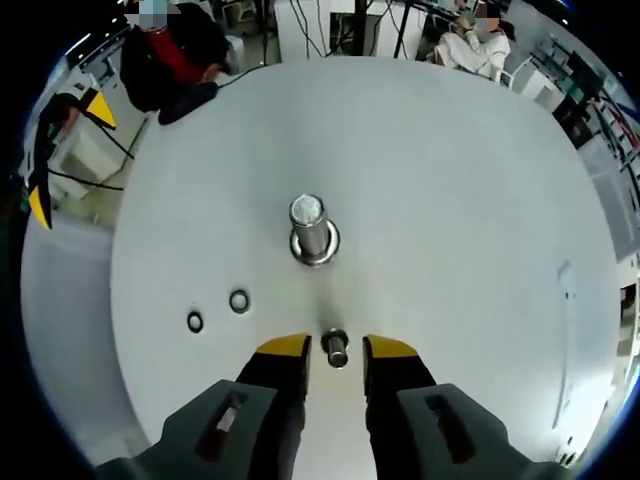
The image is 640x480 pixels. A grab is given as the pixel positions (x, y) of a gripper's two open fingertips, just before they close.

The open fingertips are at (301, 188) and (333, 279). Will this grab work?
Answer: Yes

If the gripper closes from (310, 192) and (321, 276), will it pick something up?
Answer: Yes

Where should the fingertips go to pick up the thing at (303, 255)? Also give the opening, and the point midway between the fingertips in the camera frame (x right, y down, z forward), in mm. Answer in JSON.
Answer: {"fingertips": [[279, 241], [344, 228]], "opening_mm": 40, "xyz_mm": [-10, -6, 128]}

